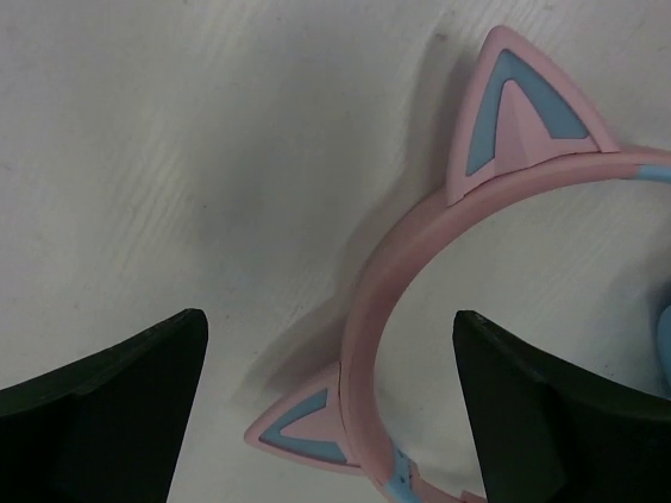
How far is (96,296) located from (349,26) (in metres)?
0.13

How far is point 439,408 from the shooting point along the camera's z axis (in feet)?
0.71

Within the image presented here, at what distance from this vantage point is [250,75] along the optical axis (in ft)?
0.49

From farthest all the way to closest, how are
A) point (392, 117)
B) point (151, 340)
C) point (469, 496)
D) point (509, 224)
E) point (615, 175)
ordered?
point (469, 496) → point (509, 224) → point (392, 117) → point (615, 175) → point (151, 340)

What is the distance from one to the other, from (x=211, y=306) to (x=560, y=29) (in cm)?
15.9

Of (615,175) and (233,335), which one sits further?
(233,335)

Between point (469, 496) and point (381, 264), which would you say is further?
point (469, 496)

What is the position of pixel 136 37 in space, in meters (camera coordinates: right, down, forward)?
(-0.060, -0.065, 0.143)

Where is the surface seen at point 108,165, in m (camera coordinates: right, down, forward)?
(-0.076, -0.029, 0.157)

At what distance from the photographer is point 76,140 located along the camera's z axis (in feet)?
0.50

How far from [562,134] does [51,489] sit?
15.0 centimetres

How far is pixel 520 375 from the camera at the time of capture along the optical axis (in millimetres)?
91

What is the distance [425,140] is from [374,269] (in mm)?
49

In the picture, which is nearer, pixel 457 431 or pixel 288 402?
pixel 288 402

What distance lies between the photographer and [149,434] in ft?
0.35

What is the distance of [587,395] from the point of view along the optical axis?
0.247ft

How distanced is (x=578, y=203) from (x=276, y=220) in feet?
0.39

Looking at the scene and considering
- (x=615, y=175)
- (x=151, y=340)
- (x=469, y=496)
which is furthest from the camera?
(x=469, y=496)

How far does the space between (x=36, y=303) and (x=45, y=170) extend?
0.173 ft

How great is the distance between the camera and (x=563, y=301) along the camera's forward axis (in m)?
0.20

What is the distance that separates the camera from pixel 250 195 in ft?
0.55

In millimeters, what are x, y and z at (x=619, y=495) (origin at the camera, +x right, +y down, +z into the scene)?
(38, 33, 60)

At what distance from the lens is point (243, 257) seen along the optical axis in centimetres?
17.6
